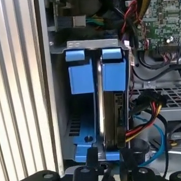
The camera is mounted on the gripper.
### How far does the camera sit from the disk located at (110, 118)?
22.2 cm

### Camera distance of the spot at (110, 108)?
21.9 cm

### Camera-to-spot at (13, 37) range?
35.7 cm

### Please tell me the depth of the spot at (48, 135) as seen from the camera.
41.2 cm

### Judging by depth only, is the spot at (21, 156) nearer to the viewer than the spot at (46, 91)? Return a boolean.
False

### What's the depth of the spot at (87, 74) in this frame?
20.3 cm

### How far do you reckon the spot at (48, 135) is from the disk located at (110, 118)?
22.0 cm

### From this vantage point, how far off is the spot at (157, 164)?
24.1 cm

